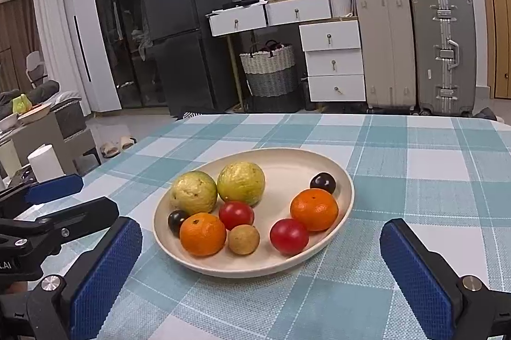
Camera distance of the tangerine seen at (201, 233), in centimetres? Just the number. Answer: 23.0
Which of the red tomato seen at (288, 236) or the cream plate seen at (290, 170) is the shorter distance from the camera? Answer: red tomato
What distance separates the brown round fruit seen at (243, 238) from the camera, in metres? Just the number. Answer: 0.231
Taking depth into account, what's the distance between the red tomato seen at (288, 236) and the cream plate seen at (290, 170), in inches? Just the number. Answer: 5.4
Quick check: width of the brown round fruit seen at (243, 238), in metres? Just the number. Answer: 0.026
